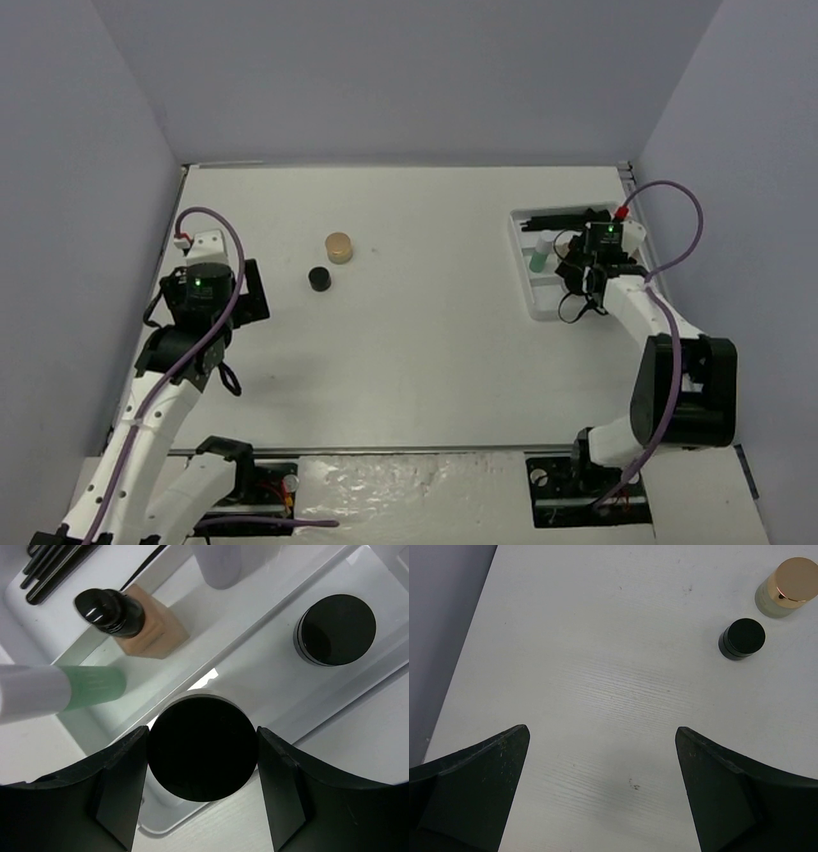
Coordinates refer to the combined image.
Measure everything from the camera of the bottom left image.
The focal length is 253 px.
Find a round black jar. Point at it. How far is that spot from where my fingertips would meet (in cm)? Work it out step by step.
Where the fingertips would meet: at (202, 733), depth ~ 14.9 cm
Round black jar: at (203, 748), depth ~ 13.4 cm
Forward = object depth - fingertip depth = 13.4 - 14.9 = -1.5 cm
Right of the fingertips ~ 0.1 cm
Down from the fingertips ~ 0.6 cm
Distance = sqrt(forward**2 + right**2 + down**2) = sqrt((-1.5)**2 + 0.1**2 + 0.6**2) = 1.6 cm
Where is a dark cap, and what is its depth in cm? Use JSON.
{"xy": [137, 620], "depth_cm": 13.6}
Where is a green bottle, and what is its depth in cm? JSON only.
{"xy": [89, 689], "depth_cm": 17.1}
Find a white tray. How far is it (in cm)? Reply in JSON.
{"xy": [256, 634], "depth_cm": 19.9}
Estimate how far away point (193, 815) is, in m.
0.193
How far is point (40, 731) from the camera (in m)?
0.247
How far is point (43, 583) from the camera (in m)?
0.216
